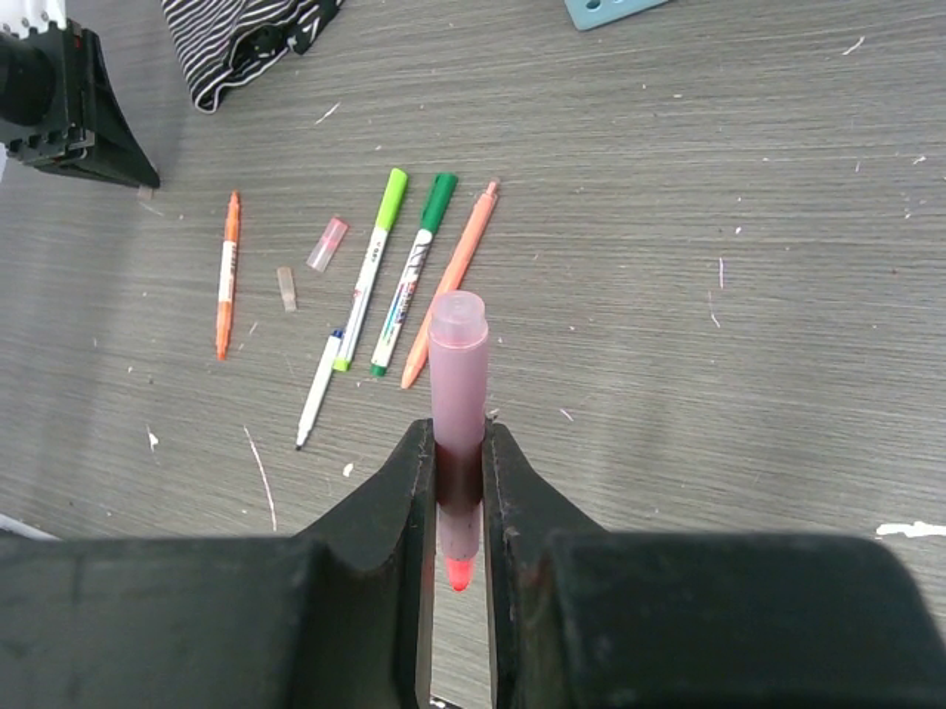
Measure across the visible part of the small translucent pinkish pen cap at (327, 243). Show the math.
Actual span ≈ 3.9 cm
Endpoints: (314, 267), (340, 221)
Apparent span = √((340 - 314)² + (267 - 221)²) = 53 px
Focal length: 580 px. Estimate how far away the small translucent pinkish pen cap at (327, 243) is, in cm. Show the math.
Distance from the camera = focal length × actual span / apparent span = 580 × 3.9 / 53 = 42.7 cm
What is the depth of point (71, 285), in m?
0.537
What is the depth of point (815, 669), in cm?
2.9
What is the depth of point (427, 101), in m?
0.407
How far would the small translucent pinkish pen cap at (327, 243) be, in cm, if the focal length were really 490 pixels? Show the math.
Distance from the camera = focal length × actual span / apparent span = 490 × 3.9 / 53 = 36.1 cm
